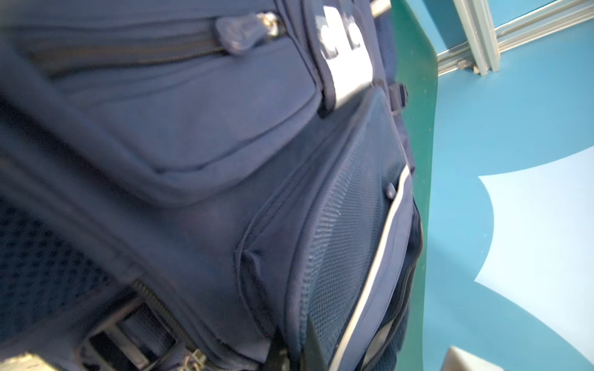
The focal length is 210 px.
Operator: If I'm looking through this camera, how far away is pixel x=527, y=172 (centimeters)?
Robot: around 36.8 cm
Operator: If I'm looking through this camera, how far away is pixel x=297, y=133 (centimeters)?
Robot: around 10.3 cm
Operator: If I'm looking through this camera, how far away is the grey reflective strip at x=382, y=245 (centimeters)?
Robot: around 14.9 cm
